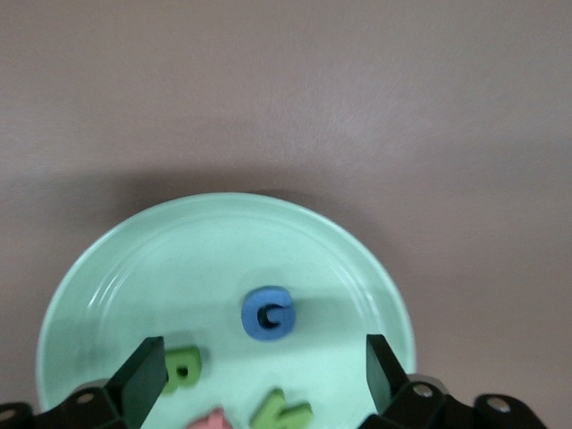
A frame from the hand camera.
[request] fingertips to the green letter @ x=184, y=369 under 10 cm?
[reply] yes
